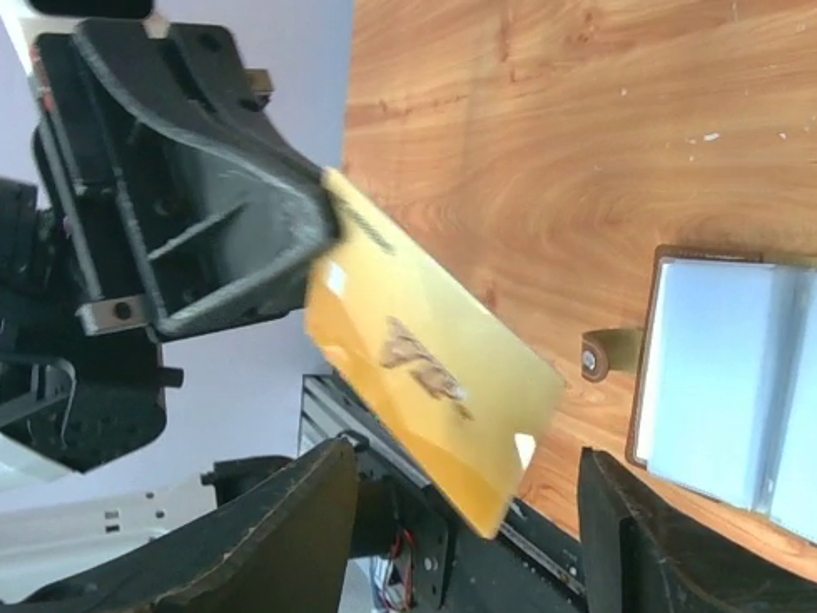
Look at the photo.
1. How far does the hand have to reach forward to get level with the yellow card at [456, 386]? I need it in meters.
approximately 0.021 meters
